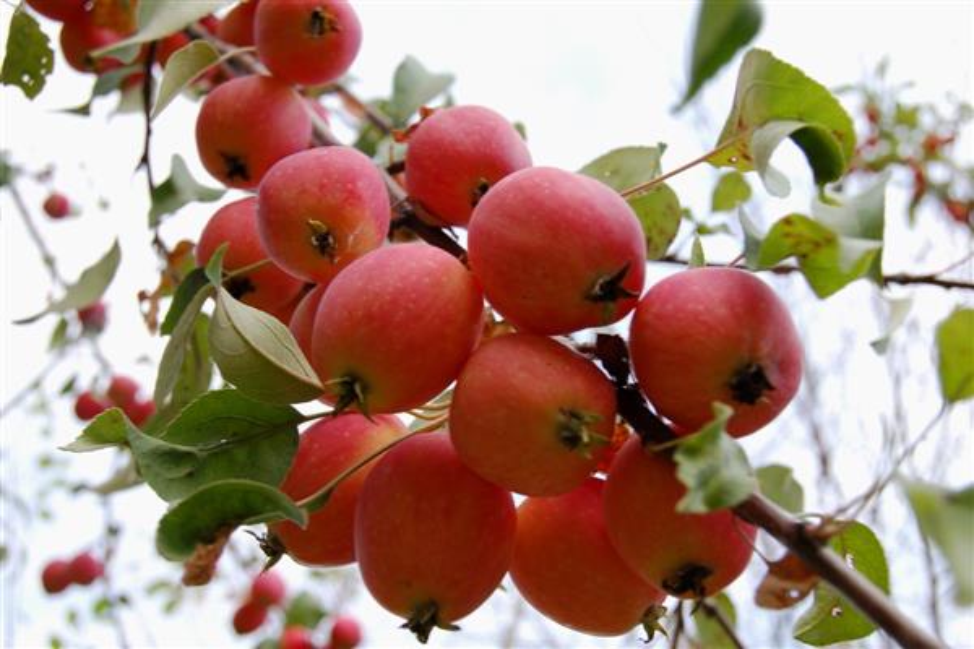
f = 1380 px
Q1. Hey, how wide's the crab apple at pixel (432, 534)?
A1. about 3.4 centimeters

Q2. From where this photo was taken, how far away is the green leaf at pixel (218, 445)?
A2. about 30.1 centimeters

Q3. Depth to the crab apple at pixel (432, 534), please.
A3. about 28.8 centimeters

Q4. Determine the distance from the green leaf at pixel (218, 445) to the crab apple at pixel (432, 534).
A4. about 5.2 centimeters

